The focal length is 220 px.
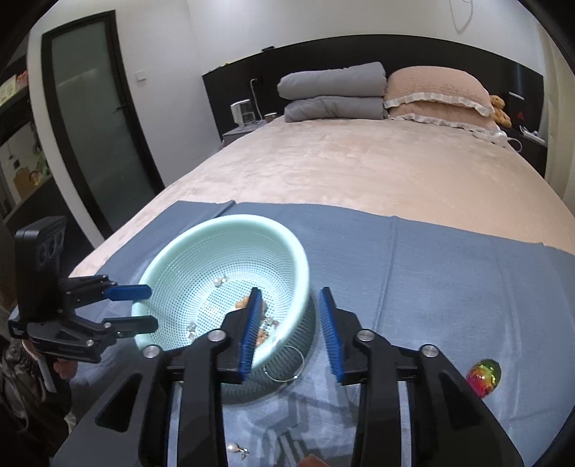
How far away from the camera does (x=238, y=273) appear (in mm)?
306

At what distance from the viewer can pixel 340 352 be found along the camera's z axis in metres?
0.08

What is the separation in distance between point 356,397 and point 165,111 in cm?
206.5

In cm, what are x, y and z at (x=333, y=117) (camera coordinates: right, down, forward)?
(25.9, -67.3, 108.1)

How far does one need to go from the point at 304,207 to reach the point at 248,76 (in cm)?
171.6

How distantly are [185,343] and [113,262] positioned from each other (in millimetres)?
365

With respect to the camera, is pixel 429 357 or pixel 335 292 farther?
pixel 335 292

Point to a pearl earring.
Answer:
(235, 449)

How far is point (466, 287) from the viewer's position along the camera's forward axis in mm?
215

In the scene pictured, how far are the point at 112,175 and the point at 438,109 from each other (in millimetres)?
2117

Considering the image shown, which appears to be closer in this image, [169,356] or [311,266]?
[169,356]

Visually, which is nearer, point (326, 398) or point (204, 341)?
point (204, 341)

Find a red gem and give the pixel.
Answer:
(483, 377)

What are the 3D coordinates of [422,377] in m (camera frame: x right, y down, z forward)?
(0.050, 0.051, 0.058)

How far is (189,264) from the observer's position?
0.949ft

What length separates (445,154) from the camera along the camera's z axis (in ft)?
1.73

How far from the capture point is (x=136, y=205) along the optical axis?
4.674ft

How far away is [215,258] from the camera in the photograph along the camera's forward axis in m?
0.31

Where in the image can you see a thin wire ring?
(288, 366)

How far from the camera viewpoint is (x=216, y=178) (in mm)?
666
